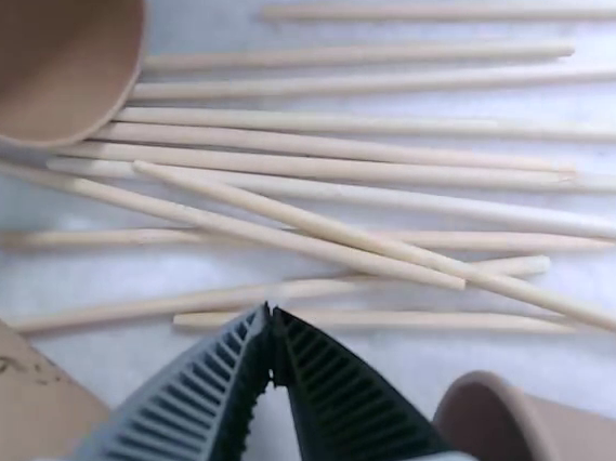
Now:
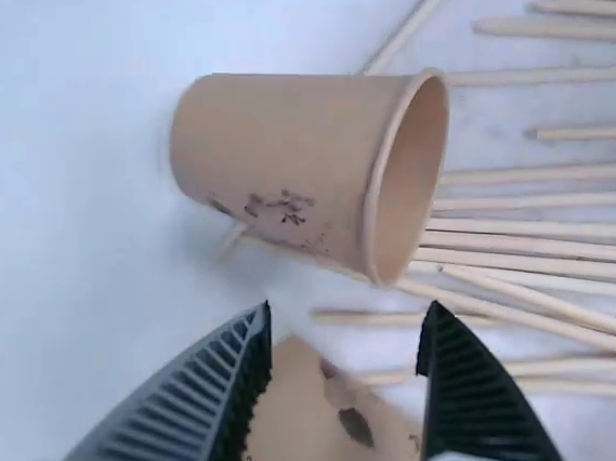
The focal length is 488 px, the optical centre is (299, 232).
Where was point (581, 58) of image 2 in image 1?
out of view
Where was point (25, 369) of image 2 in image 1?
out of view
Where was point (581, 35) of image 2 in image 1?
out of view
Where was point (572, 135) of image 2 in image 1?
[300, 17]
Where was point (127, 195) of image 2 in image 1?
out of view
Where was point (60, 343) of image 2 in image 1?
out of view
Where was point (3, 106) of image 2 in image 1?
out of view
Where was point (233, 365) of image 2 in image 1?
on the gripper
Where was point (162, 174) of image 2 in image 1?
out of view
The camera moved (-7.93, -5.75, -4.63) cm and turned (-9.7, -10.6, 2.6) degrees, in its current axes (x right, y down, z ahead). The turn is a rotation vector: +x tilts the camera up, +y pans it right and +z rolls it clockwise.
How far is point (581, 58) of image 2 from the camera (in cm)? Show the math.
Same point in image 1: out of view, so can't triangulate
Estimated depth: about 18.6 cm
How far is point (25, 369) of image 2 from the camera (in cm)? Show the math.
Same point in image 1: out of view, so can't triangulate
Estimated depth: about 26.7 cm
